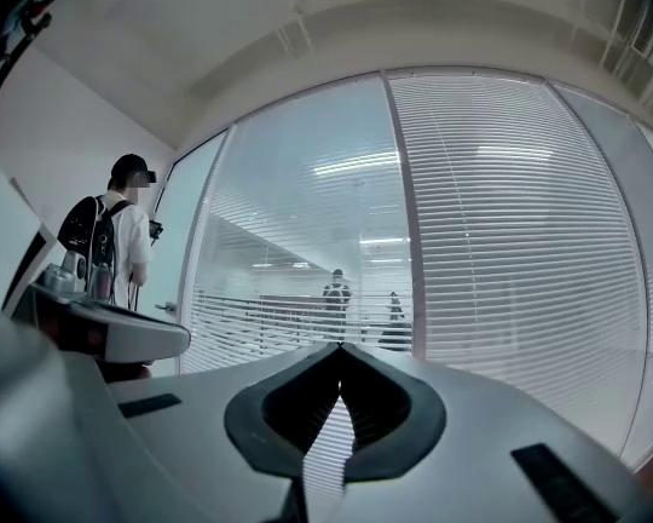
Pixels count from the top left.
Question: depth of the point at (227,273)
A. 32.0 centimetres B. 21.6 centimetres C. 70.4 centimetres D. 47.4 centimetres
Answer: C. 70.4 centimetres

Question: In this picture, how far from the camera is the point at (207,362)?
A. 31.8 centimetres B. 15.6 centimetres C. 64.7 centimetres D. 132.0 centimetres
Answer: C. 64.7 centimetres

Question: Determine whether the point at (481,182) is located at a distance greater than 91 centimetres from the camera.
A. No B. Yes
Answer: A. No

Question: Check whether the distance from the camera to the point at (337,97) is below 200 centimetres.
A. No B. Yes
Answer: B. Yes

